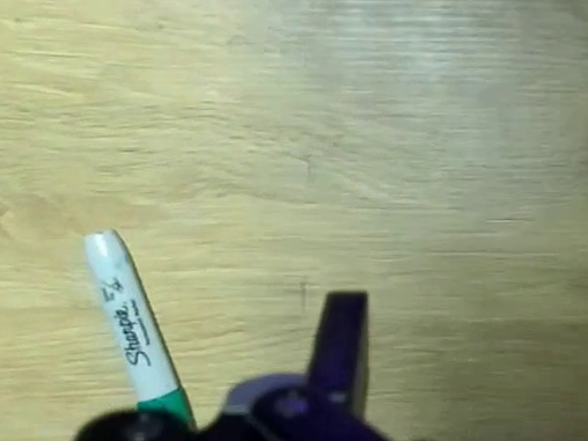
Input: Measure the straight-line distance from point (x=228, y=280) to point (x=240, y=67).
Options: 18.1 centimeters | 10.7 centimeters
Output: 10.7 centimeters
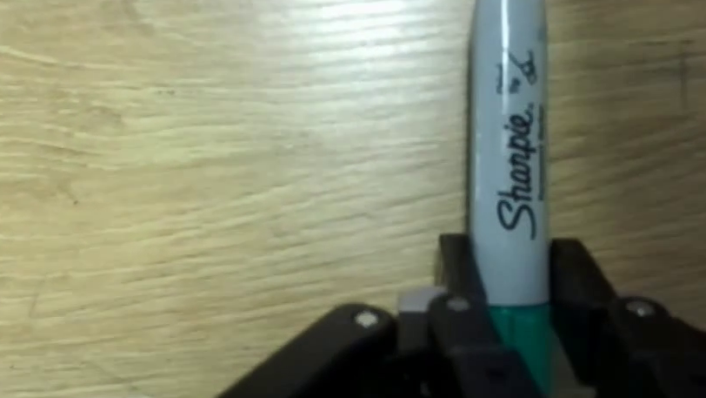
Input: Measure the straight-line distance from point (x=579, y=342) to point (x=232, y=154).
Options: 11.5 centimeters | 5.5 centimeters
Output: 11.5 centimeters
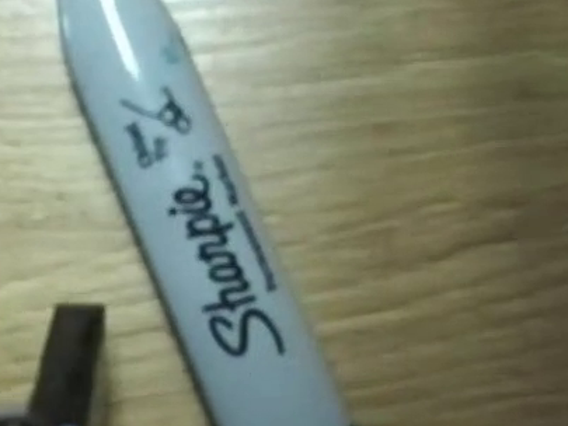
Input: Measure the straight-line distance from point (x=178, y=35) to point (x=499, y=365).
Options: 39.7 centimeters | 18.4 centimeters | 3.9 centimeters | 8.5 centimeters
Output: 8.5 centimeters
